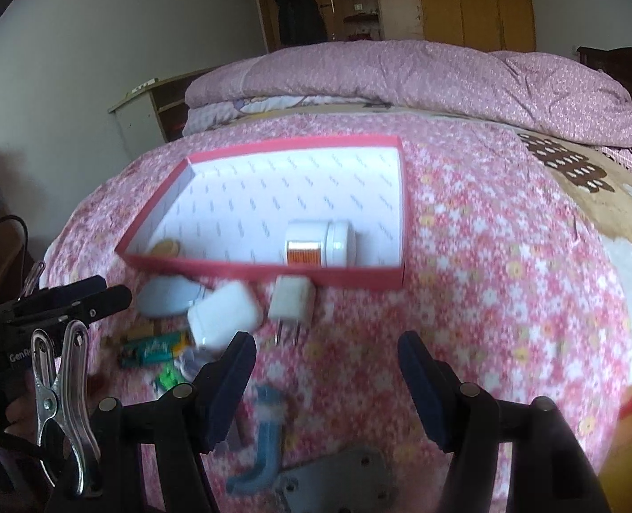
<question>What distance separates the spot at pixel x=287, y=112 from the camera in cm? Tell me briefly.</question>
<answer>Estimated at 72.0 cm.</answer>
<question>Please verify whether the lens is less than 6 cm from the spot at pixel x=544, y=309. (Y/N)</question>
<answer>N</answer>
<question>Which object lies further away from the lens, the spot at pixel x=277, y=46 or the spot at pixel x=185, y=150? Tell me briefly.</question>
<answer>The spot at pixel x=277, y=46 sits farther back.</answer>
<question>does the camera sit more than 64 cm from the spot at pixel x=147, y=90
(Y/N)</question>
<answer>Y</answer>
